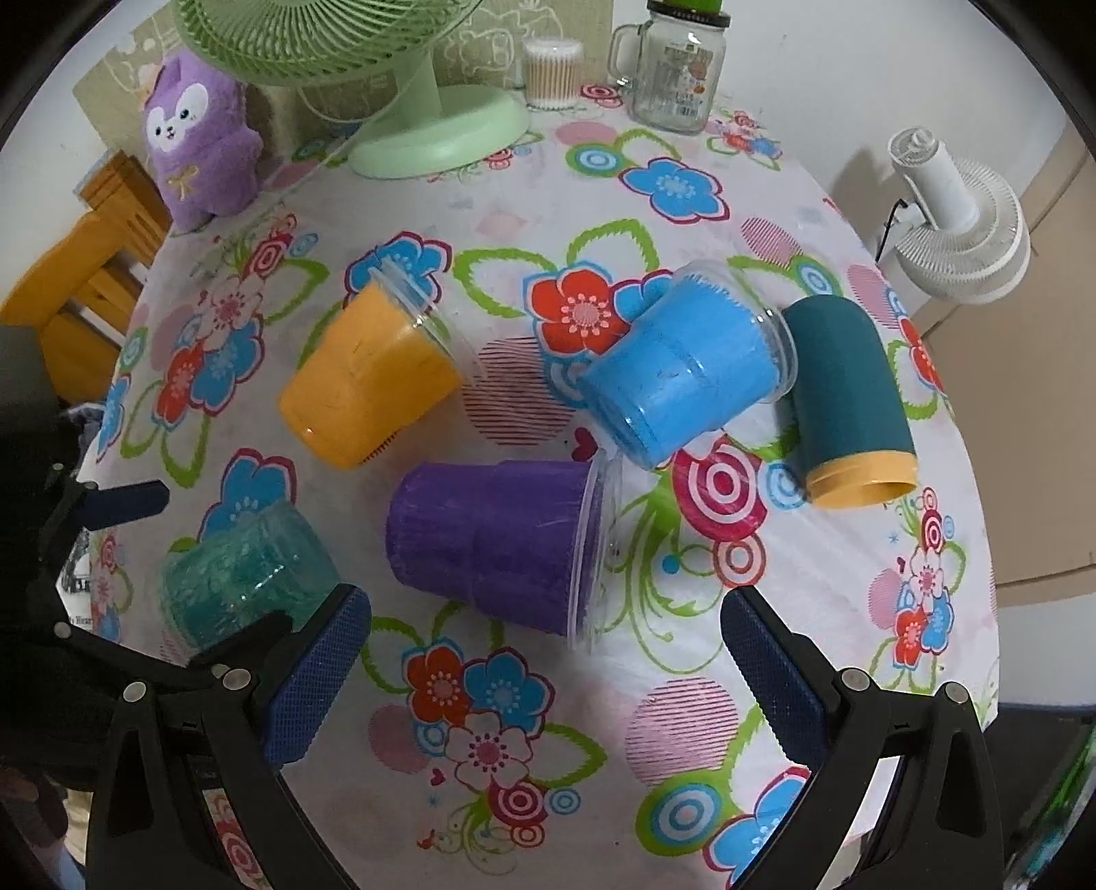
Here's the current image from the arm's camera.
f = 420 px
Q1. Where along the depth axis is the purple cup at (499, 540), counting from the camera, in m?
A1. It's about 0.132 metres away.

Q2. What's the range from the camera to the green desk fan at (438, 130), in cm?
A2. Maybe 27.1 centimetres.

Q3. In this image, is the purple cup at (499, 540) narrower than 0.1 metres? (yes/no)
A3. yes

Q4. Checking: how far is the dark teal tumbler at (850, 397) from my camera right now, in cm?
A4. Maybe 16.0 centimetres.

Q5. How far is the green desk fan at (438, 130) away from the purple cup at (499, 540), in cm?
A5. Approximately 35.5 centimetres.

